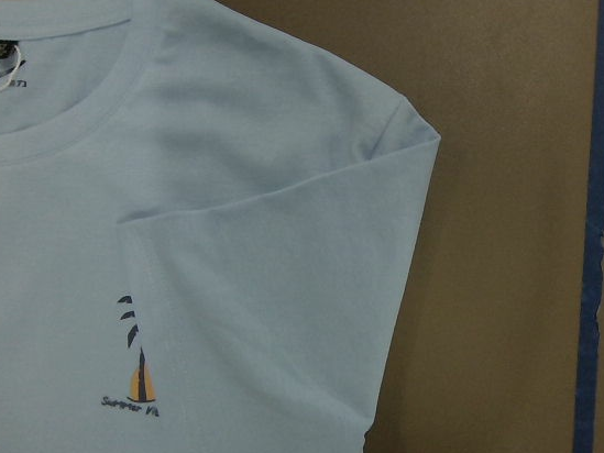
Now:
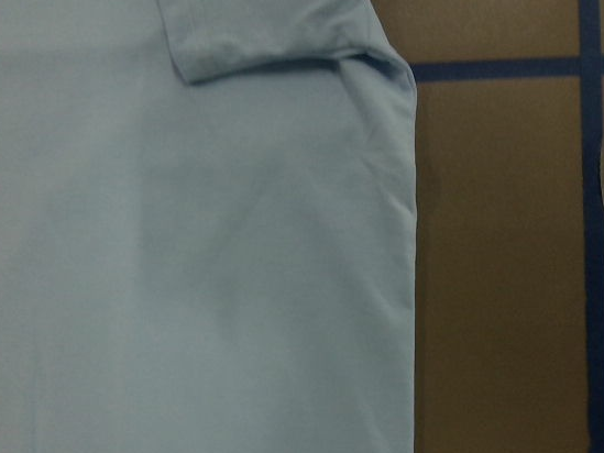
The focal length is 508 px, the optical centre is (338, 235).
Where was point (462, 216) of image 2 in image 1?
out of view
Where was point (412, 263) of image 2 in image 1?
out of view
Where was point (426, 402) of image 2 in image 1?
out of view
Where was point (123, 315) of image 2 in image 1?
out of view
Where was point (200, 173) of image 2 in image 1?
out of view
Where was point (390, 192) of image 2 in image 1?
out of view
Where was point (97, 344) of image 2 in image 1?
out of view
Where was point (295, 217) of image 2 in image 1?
out of view
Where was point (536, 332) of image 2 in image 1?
out of view
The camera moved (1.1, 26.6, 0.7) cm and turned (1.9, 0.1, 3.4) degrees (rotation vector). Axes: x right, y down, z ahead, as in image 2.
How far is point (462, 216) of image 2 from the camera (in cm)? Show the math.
Same point in image 1: out of view, so can't triangulate
Depth ≈ 24.7 cm
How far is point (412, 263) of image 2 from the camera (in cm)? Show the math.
Same point in image 1: out of view, so can't triangulate
Depth ≈ 24.8 cm
